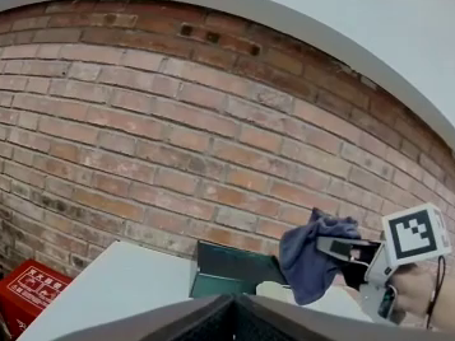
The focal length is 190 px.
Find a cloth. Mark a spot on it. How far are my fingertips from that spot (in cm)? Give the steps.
Where the fingertips would meet: at (247, 287), depth ≈ 11.0 cm
Cloth: at (315, 255), depth ≈ 31.5 cm
Forward = object depth - fingertip depth = 31.5 - 11.0 = 20.5 cm
Right of the fingertips ≈ 13.4 cm
Down from the fingertips ≈ 4.4 cm
Total distance = √(forward² + right² + down²) = √(20.5² + 13.4² + 4.4²) = 24.9 cm
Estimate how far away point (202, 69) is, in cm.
44.9
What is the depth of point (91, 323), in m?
0.25
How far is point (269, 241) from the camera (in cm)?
56.8
